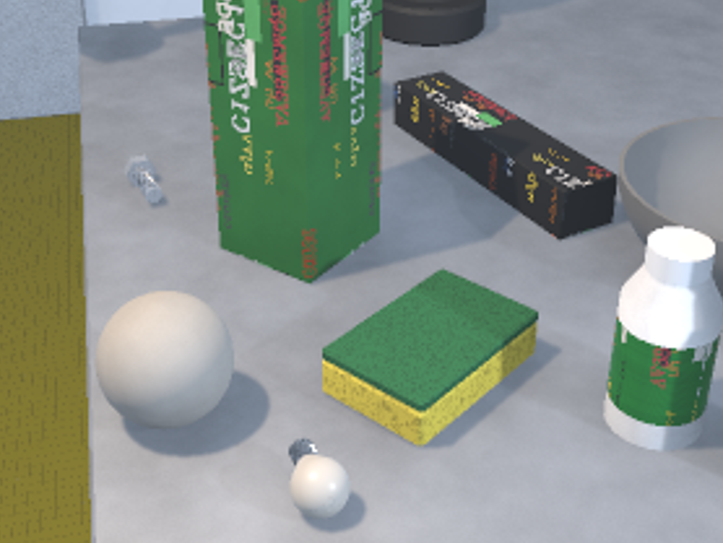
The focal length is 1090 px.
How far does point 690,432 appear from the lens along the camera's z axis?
529 mm

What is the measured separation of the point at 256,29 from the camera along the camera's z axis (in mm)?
583

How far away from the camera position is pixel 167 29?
3.331 ft

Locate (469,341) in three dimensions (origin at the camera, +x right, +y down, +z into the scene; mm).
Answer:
(55, 35, 557)

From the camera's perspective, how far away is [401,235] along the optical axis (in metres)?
0.699

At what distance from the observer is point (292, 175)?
61.7 cm

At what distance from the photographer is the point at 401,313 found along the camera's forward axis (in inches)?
22.74

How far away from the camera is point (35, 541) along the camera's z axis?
1.657m

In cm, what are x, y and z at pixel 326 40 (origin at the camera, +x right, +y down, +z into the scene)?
(-1.9, -12.6, 58.3)

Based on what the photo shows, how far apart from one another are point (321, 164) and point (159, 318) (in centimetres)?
15.4

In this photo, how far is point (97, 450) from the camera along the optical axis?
0.530 meters

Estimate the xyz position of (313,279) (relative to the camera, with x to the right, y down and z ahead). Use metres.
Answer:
(-0.029, 0.004, 0.651)

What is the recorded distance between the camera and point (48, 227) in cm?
243.0
